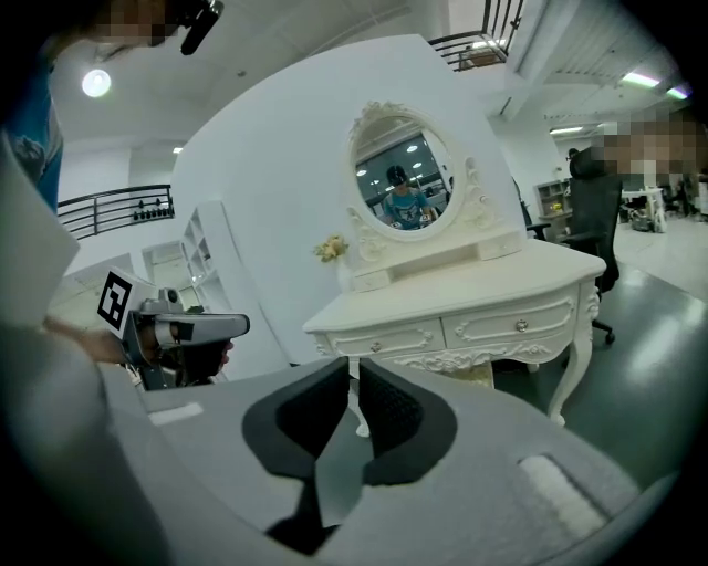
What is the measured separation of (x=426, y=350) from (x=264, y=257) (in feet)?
4.08

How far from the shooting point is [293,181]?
2.955 ft

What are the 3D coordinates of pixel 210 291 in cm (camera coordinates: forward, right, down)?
(154.5, -163.0, 13.8)

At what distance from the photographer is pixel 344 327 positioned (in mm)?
505

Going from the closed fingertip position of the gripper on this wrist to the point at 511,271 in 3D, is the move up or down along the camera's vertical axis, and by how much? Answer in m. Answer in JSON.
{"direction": "up", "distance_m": 0.075}

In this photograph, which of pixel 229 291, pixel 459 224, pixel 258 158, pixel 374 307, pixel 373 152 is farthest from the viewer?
pixel 229 291

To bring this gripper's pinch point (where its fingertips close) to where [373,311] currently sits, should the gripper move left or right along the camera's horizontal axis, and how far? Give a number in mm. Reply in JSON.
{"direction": "right", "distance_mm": 64}

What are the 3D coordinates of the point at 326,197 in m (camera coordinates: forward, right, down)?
(0.847, -0.154, -0.443)

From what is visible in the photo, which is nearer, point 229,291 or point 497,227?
point 497,227

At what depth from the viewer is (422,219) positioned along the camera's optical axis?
706 mm

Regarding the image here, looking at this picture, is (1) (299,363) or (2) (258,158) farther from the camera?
(1) (299,363)

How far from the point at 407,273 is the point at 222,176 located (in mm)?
1803

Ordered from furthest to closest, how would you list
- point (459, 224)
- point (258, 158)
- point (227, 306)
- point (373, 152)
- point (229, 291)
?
1. point (227, 306)
2. point (229, 291)
3. point (258, 158)
4. point (373, 152)
5. point (459, 224)

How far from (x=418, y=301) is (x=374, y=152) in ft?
2.35

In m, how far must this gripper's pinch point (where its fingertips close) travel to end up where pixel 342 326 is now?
0.42

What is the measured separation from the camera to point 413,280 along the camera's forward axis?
2.162ft

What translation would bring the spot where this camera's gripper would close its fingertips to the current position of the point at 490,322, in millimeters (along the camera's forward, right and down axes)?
(242, 347, 56)

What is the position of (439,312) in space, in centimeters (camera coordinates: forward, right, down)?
(39.0, 21.1, 8.3)

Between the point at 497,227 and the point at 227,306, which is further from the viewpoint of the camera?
the point at 227,306

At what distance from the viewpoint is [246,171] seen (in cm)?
104.3

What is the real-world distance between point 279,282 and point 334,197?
0.77 meters

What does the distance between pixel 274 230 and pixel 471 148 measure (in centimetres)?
120.9

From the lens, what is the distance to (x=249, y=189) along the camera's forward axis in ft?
3.54

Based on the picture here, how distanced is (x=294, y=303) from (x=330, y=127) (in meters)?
1.16

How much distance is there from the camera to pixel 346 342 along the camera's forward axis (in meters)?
0.53

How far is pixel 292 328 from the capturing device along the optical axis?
1.35 metres

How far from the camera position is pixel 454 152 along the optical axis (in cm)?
53.9
